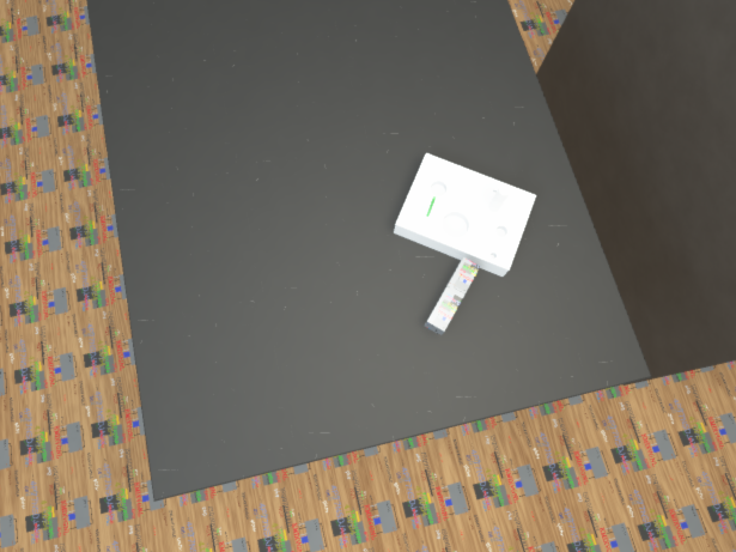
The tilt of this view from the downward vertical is 15°.
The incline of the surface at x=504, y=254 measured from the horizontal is 0°.
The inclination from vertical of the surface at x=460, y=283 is 90°.
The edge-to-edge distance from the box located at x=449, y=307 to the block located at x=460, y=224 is 0.6cm.
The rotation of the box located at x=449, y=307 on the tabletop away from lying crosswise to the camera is 60°.
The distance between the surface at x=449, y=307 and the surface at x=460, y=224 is 12.6cm.
